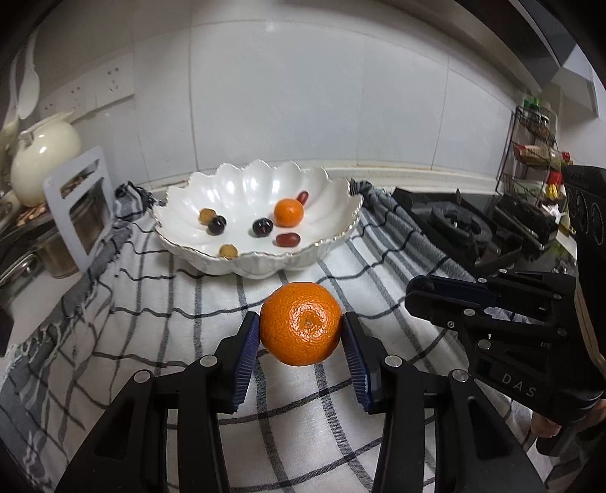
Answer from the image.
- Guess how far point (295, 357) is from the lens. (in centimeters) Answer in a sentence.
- Looking through the camera, point (295, 357) is about 10.7 cm away.
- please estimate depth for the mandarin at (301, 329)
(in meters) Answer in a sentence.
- The mandarin at (301, 329) lies at roughly 0.108 m from the camera.
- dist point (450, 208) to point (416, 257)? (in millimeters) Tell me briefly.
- Straight-line distance, point (450, 208) to point (416, 257): 157 mm.
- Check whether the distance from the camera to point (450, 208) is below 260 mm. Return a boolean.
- False
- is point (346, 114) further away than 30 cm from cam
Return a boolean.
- True
